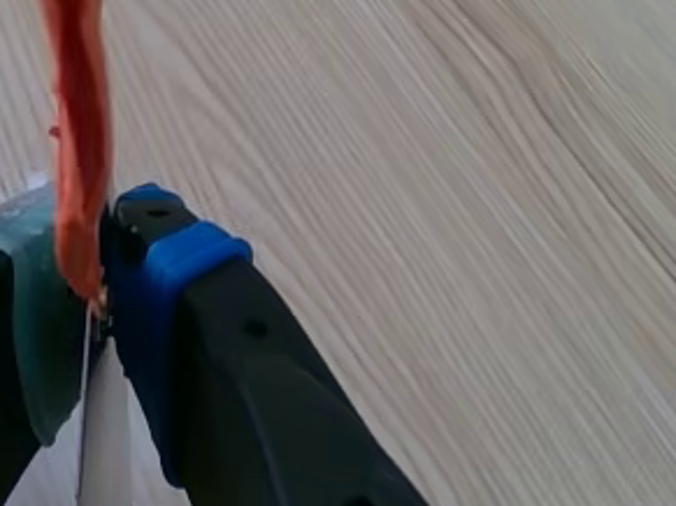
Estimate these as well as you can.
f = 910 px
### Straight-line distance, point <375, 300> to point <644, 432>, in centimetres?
The distance is about 7.7 centimetres.

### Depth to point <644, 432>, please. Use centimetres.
About 25.3 centimetres.

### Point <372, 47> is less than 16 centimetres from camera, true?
no

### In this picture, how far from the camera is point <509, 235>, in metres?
The camera is 0.277 metres from point <509, 235>.

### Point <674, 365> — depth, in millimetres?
Around 261 millimetres.

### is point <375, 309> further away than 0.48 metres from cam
no

